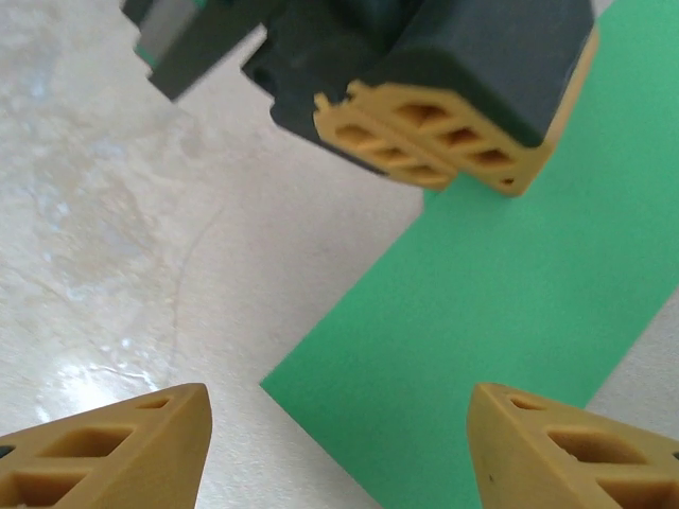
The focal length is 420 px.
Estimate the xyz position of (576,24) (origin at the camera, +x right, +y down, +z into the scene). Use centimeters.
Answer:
(4.8, -4.6, 8.3)

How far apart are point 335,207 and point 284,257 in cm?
2.9

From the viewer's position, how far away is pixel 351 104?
80 mm

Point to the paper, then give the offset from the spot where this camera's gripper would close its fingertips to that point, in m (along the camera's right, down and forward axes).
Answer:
(509, 308), offset (0.046, -0.019, 0.018)

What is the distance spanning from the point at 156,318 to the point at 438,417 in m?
0.112

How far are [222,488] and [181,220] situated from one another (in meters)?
0.102

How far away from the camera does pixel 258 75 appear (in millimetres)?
88

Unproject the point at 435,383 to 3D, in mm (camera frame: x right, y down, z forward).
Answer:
(25, 33, 104)

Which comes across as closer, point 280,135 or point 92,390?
point 92,390

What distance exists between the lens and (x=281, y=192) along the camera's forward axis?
0.175m

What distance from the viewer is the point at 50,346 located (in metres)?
0.159

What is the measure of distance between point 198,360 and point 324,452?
5.7 cm

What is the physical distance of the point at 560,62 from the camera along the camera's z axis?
0.262 ft

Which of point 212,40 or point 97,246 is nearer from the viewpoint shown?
point 212,40

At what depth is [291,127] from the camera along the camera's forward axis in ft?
0.323

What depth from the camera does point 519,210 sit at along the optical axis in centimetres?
11.2

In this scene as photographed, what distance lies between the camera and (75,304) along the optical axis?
16.3 cm

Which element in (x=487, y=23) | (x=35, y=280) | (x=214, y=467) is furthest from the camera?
(x=35, y=280)
